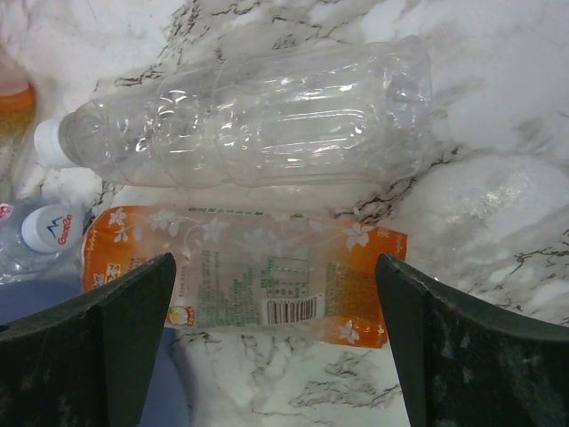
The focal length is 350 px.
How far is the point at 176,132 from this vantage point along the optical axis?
0.16 m

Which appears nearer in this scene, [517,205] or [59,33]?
[517,205]

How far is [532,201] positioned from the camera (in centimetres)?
17.4

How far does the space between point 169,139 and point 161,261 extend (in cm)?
5.8

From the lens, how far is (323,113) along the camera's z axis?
143mm

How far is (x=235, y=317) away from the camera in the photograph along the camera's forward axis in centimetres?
18.3

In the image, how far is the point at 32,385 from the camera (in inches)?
2.63

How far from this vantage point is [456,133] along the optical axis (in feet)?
0.58

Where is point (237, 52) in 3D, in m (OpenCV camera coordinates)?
(-0.028, -0.094, 0.199)

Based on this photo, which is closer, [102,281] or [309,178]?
[309,178]

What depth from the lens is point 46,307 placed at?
0.712 ft

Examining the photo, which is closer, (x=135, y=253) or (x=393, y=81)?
(x=393, y=81)

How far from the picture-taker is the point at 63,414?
3.00 inches

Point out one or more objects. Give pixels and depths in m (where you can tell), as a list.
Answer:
- clear bottle [258, 116]
- small white-capped bottle [44, 233]: 0.221 m
- orange-labelled bottle [240, 276]: 0.177 m

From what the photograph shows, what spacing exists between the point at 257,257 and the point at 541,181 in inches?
5.77

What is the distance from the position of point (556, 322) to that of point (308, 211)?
0.15 meters

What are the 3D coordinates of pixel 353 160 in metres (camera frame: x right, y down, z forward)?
(0.028, -0.024, 0.148)

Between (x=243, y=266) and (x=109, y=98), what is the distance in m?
0.10
